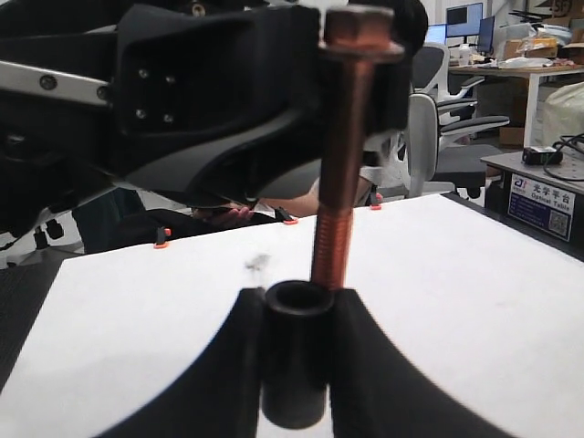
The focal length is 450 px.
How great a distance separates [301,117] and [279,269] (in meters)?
0.455

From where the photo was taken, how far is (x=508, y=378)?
0.345m

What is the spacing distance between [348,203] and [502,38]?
3614 mm

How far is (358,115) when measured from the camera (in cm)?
10.0

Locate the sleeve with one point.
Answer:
(297, 352)

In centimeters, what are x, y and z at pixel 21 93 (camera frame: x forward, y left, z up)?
(13.2, 8.2, 3.1)

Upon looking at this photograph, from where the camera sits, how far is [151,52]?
4.49 inches

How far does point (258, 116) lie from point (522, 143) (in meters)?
3.482

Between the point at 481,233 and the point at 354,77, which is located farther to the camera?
the point at 481,233

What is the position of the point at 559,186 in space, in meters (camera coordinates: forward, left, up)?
(0.608, -0.357, 0.016)

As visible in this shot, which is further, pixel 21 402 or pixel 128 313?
pixel 128 313

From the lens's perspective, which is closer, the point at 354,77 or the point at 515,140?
the point at 354,77

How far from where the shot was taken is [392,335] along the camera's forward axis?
410mm

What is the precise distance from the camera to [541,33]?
290.3 cm

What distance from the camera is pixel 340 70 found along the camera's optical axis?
3.88 inches

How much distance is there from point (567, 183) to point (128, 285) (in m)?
0.584

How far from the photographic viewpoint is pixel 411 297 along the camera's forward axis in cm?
47.0

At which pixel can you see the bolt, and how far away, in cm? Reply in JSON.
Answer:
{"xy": [344, 154], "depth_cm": 10.3}

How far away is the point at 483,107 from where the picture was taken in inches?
132.57
